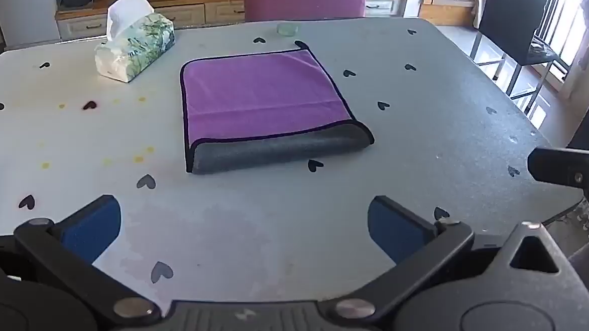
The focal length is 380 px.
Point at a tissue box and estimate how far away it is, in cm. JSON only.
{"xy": [120, 59], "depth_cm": 70.4}
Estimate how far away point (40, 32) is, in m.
2.24
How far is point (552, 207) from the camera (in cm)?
47.0
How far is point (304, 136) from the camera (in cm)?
59.8
